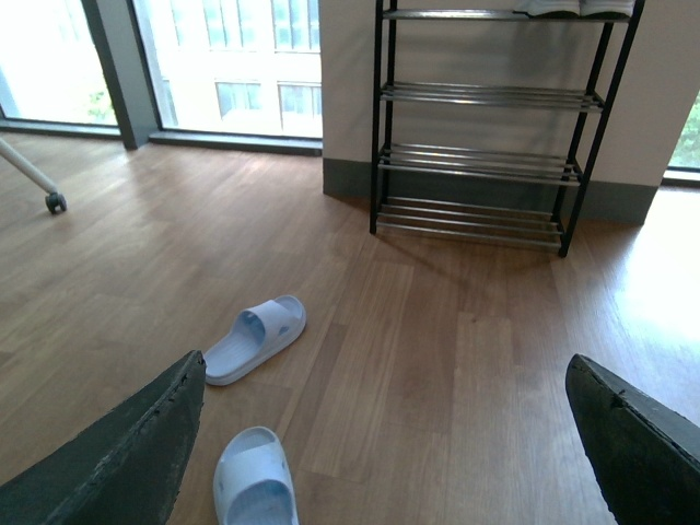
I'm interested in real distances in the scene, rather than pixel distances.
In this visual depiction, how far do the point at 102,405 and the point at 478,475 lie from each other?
59.9cm

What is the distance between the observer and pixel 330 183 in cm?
146.3

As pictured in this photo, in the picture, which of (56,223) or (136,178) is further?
(136,178)

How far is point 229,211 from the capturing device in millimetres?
1317

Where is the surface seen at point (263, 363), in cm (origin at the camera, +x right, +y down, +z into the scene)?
(-15.8, 17.4, 78.8)

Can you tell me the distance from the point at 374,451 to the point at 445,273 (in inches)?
20.12

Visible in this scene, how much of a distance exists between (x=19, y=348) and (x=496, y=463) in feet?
2.85

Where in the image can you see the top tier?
(459, 15)

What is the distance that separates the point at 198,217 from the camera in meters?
1.29

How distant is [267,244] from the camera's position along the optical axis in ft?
3.80

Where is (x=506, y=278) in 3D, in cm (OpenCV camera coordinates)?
(37.1, 2.5, 103.0)

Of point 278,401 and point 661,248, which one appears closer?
point 278,401

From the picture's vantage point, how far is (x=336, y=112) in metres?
1.34

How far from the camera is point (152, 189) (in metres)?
1.46

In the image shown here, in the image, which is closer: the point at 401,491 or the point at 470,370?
the point at 401,491

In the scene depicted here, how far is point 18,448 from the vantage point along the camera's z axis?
0.64 metres

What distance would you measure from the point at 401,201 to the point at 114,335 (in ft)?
3.02

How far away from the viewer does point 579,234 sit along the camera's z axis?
1.22 meters
